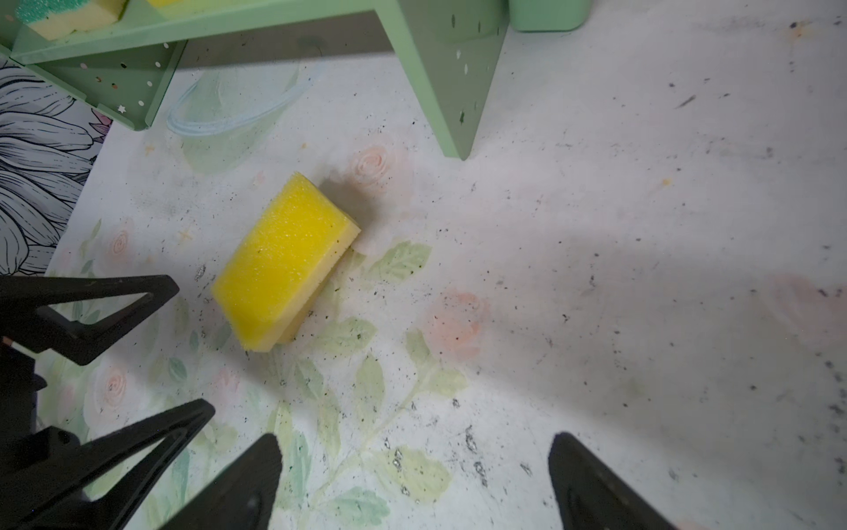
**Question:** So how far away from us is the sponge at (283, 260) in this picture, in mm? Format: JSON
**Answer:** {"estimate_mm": 216}

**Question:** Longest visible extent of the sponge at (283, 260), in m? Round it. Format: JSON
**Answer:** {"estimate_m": 0.11}

